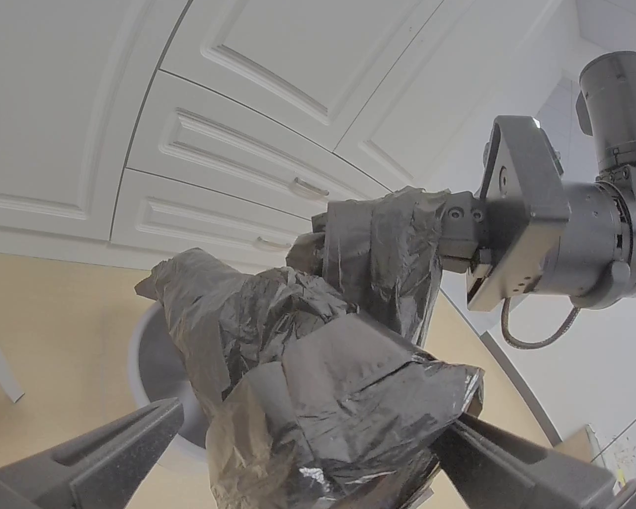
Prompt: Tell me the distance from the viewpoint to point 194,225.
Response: Point 194,225 sits about 54.3 centimetres away.

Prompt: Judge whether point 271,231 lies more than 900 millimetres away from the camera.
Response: no

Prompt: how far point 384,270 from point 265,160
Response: That's roughly 48.0 centimetres.

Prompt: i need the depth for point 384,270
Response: Depth: 10.9 centimetres.

